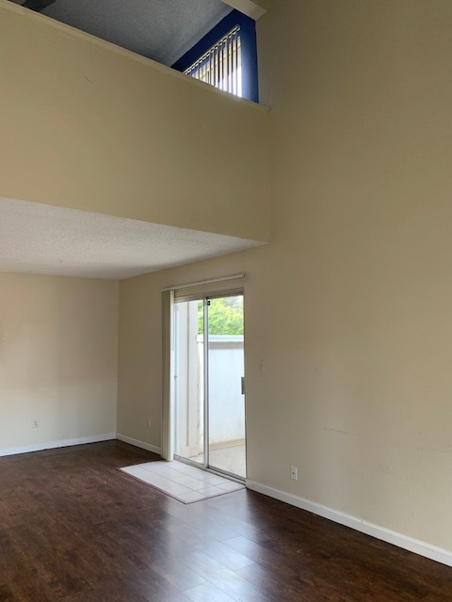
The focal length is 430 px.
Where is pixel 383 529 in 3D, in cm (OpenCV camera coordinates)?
(116, 168, 320)

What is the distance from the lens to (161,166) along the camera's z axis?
3.62 m

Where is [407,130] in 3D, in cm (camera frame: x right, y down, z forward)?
(134, -126, 321)

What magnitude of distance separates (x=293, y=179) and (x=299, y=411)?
217cm

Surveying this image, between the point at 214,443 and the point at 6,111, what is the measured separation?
3.85 metres

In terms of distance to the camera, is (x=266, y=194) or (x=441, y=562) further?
(x=266, y=194)

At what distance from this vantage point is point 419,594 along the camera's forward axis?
252 centimetres

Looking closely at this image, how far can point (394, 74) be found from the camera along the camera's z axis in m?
3.32

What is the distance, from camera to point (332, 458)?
3.60 metres

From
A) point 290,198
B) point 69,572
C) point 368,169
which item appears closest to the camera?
point 69,572

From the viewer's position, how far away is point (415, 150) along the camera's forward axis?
316cm

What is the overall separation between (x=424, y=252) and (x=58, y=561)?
330cm

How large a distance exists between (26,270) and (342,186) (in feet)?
14.2

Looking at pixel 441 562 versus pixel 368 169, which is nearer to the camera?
pixel 441 562

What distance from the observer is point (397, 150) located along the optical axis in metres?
3.27

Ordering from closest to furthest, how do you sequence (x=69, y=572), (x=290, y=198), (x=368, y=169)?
(x=69, y=572) < (x=368, y=169) < (x=290, y=198)

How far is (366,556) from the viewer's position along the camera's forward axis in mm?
2961

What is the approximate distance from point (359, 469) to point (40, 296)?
4866mm

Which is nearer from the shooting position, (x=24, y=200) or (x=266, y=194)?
(x=24, y=200)

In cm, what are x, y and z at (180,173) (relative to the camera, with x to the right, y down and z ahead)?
(-39, -109, 373)

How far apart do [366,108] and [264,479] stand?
3455mm

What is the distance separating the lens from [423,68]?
314cm

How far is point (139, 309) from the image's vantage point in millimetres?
6402
